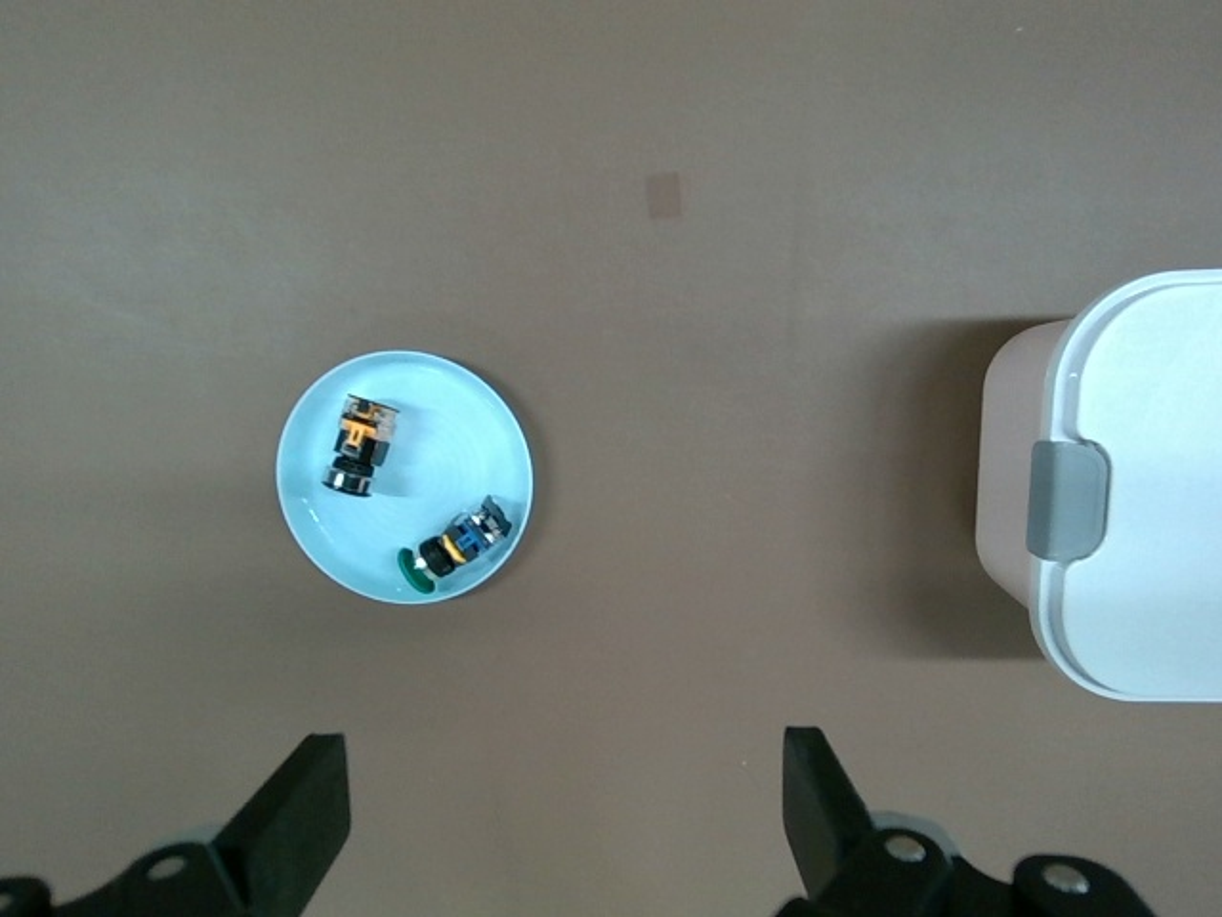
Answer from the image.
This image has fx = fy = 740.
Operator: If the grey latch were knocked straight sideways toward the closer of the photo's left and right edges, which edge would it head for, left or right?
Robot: right
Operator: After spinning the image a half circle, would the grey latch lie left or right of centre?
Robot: left
